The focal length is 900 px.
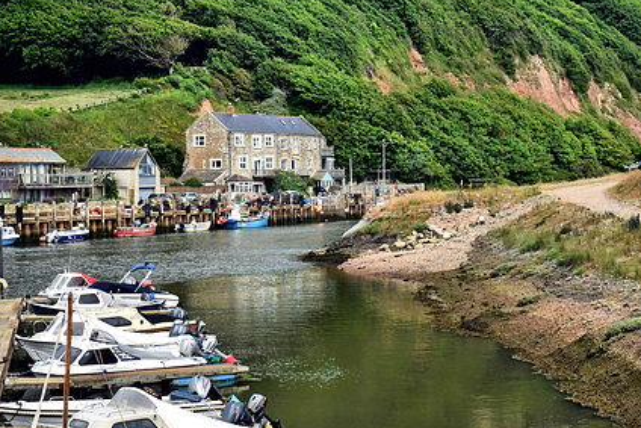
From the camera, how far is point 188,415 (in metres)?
21.8

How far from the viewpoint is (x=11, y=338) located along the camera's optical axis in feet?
98.3

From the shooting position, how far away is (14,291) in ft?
158

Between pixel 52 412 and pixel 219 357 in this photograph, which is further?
pixel 219 357

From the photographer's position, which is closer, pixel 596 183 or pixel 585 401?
pixel 585 401

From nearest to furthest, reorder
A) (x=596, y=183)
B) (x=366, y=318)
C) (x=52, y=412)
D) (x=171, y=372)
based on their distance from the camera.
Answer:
1. (x=52, y=412)
2. (x=171, y=372)
3. (x=366, y=318)
4. (x=596, y=183)

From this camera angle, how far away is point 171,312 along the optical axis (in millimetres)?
36485

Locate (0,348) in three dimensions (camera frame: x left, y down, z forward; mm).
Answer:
(9995, 4201, 28771)

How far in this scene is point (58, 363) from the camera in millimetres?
26317

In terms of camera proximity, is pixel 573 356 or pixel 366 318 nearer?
pixel 573 356

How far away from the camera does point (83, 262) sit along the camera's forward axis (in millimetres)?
62158

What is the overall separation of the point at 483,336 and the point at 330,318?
8.08 meters

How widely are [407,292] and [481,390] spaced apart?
64.3 feet

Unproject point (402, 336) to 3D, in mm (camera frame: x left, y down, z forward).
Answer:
(-3194, 4735, 35063)

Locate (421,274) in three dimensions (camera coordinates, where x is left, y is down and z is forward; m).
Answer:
(-5.71, 3.43, 51.24)

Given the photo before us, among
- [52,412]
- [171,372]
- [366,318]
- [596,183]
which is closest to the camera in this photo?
[52,412]

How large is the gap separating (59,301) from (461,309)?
16.9 m

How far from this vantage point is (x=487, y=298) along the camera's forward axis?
40.5 meters

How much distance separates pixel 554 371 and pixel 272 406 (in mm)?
8846

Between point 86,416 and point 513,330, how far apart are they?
17.9 metres

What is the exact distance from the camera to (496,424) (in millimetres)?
23922

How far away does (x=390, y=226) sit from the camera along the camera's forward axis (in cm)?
6600

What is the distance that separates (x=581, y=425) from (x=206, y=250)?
49910mm
